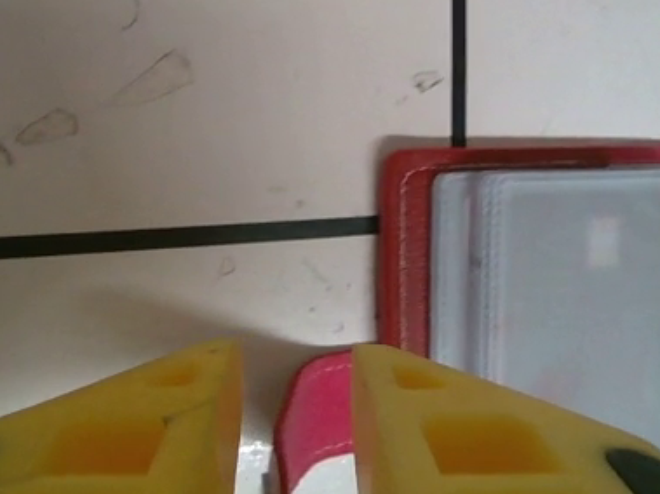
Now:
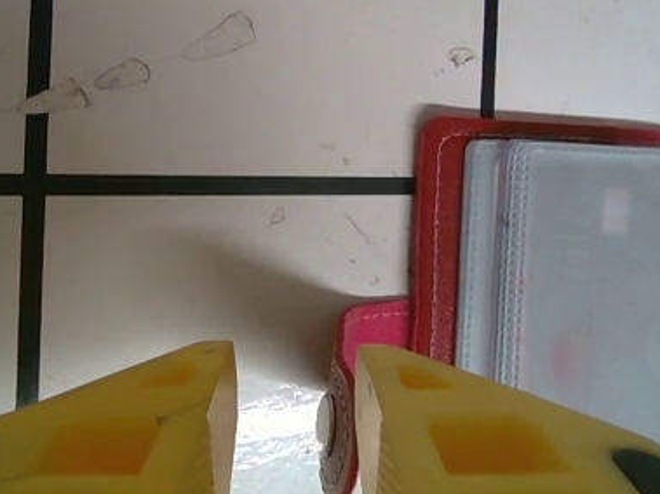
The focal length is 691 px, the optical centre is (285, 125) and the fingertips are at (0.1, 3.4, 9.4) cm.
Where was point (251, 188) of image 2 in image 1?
[196, 239]
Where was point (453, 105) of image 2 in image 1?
[419, 134]
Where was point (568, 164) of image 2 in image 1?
[547, 194]
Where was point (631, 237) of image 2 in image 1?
[622, 267]
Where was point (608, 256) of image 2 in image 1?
[597, 290]
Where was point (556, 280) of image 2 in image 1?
[538, 320]
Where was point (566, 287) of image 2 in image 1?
[550, 327]
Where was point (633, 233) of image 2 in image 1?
[624, 263]
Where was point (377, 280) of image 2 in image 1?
[340, 328]
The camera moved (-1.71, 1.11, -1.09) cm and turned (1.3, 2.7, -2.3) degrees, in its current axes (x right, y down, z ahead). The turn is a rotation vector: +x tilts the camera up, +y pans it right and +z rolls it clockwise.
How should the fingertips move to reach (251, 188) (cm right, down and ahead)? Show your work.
In image 1: (196, 239)
Lens distortion: small
With the camera's turn undone = (196, 239) rotated by (-1.3, -2.7, 2.3) degrees = (157, 252)
Disparity in x = 157 - 251 = -94 px
Pixels from centre = 157 - 285 = -128 px
Depth = (focal length × move right - pixels from centre × move ahead) / disparity = (691 × (-1.71) - (-128) × (-1.09)) / (-94) = (-1181.61 - 139.52) / (-94) = -1321.13 / (-94) = 14.1 cm
Right of the camera = (x - centre x) × depth / focal length = (251 - 285) × 14.1 / 691 = -0.7 cm
Down from the camera = (y - centre y) × depth / focal length = (188 - 125) × 14.1 / 691 = 1.3 cm
Offset = (right, down, depth) - fingertips = (-0.7, 1.3, 14.1) - (0.1, 3.4, 9.4) = (-0.8, -2.1, 4.7) cm
Between the fingers? no
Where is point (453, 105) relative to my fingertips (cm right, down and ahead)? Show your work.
In image 1: (419, 134)
Lens distortion: small
With the camera's turn undone = (419, 134) rotated by (-1.3, -2.7, 2.3) degrees = (385, 154)
Disparity in x = 385 - 453 = -68 px
Pixels from centre = 385 - 285 = 100 px
Depth = (focal length × move right - pixels from centre × move ahead) / disparity = (691 × (-1.71) - 100 × (-1.09)) / (-68) = (-1181.61 - (-109)) / (-68) = -1072.61 / (-68) = 15.8 cm
Right of the camera = (x - centre x) × depth / focal length = (453 - 285) × 15.8 / 691 = 3.8 cm
Down from the camera = (y - centre y) × depth / focal length = (105 - 125) × 15.8 / 691 = -0.5 cm
Offset = (right, down, depth) - fingertips = (3.8, -0.5, 15.8) - (0.1, 3.4, 9.4) = (3.7, -3.9, 6.4) cm
Between the fingers? no
